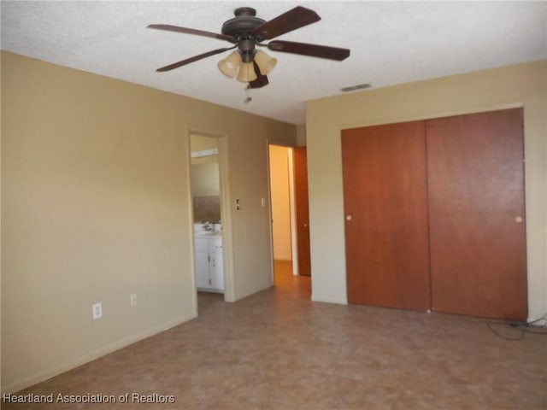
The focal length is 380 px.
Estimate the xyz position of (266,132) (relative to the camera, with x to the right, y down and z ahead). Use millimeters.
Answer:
(-101, -999, 5297)

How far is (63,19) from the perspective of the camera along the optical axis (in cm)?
218

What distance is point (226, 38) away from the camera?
1.90 meters

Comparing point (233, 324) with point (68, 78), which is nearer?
point (68, 78)

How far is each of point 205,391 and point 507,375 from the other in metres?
2.04

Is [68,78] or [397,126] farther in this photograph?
[397,126]

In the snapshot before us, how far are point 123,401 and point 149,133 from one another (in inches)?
88.8

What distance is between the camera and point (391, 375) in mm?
2666

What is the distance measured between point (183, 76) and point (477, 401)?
322 cm

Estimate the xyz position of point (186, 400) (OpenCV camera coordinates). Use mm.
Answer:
(-554, 1248, 2445)

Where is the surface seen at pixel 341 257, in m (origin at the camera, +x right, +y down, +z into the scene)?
(0.77, 0.60, 4.36)

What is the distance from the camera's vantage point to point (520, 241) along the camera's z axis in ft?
11.5

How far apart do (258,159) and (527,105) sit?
3.02 meters

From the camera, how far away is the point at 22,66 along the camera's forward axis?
2.69m

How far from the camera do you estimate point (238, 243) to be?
4.73 m

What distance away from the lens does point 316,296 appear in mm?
4539

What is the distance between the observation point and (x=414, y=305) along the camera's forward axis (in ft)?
13.2

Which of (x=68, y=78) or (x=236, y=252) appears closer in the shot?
(x=68, y=78)

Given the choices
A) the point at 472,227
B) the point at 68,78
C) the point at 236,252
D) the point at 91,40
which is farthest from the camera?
the point at 236,252

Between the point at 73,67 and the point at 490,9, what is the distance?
9.66ft

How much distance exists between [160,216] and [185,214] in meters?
0.33

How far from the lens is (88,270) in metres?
3.06

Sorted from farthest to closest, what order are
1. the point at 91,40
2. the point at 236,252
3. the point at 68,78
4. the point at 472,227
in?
the point at 236,252
the point at 472,227
the point at 68,78
the point at 91,40
